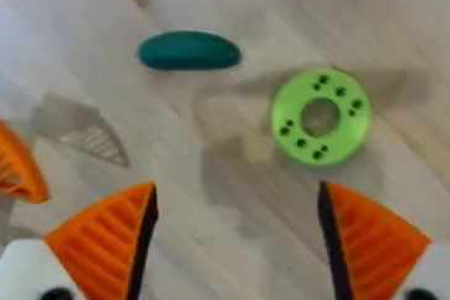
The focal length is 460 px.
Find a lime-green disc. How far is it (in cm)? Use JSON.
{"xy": [328, 84], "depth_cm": 40.9}
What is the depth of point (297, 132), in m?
0.418
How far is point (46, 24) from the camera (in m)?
0.432
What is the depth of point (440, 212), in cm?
44.4
